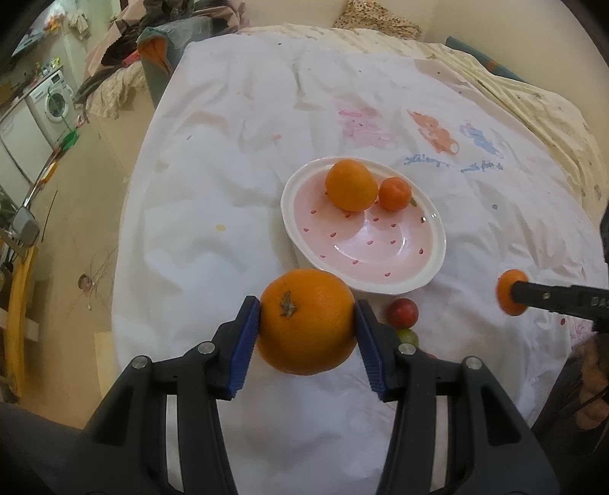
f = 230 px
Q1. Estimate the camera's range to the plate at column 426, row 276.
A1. approximately 8.5 in

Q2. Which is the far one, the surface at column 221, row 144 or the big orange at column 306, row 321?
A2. the surface at column 221, row 144

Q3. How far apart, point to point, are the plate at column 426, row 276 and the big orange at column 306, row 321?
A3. approximately 6.6 in

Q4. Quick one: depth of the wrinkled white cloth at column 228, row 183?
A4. approximately 10.4 in

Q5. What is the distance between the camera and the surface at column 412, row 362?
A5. approximately 2.7 in

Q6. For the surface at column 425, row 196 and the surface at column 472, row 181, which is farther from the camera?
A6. the surface at column 472, row 181

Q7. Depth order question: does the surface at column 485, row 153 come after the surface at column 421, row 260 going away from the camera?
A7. yes

